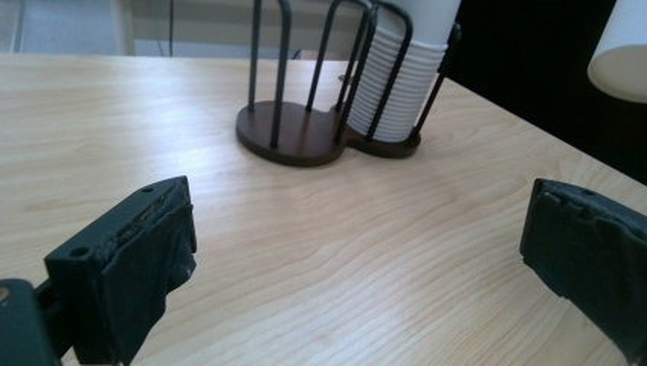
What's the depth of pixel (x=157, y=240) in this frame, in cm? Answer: I'd estimate 7.0 cm.
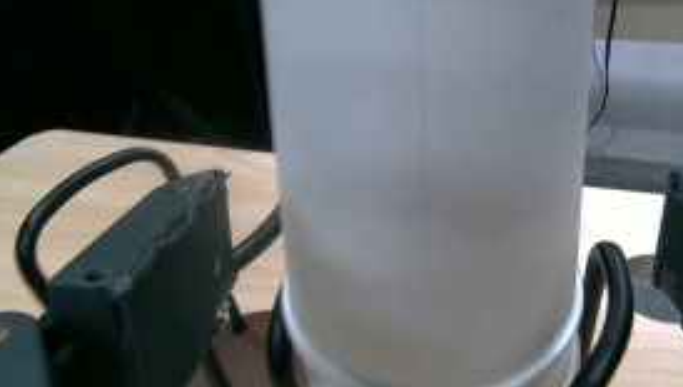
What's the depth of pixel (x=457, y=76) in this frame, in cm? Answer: I'd estimate 7.6 cm.
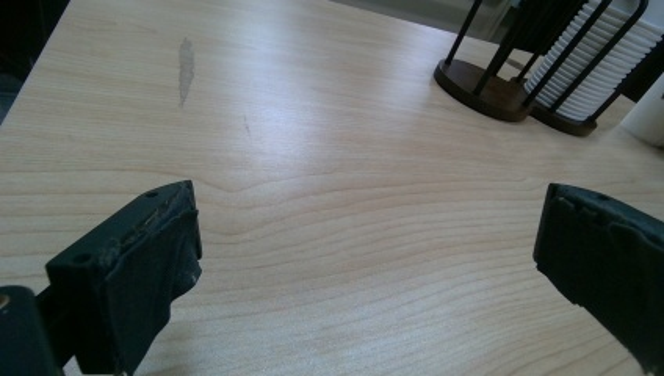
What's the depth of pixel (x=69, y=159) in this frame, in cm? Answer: I'd estimate 14.4 cm.
